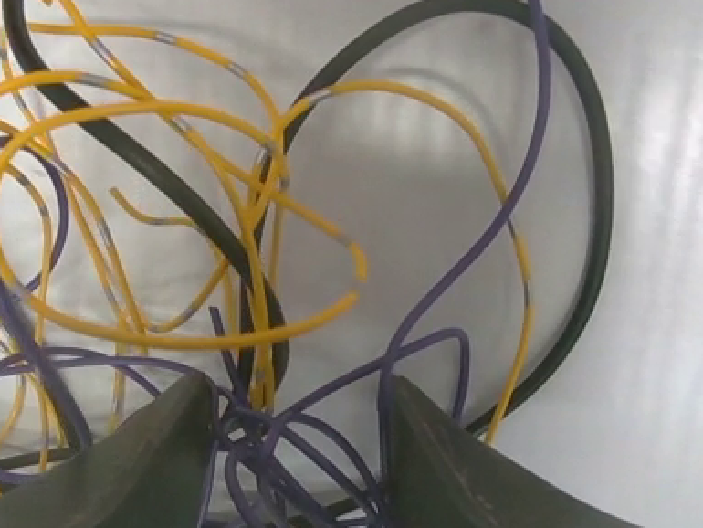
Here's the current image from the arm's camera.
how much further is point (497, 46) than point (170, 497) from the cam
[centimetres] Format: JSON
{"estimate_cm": 3.9}

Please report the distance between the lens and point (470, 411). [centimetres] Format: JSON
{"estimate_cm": 16.1}

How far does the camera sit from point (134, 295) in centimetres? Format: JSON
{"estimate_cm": 17.3}

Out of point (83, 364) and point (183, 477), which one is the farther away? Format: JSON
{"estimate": "point (83, 364)"}

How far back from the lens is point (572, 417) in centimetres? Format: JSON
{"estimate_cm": 15.7}

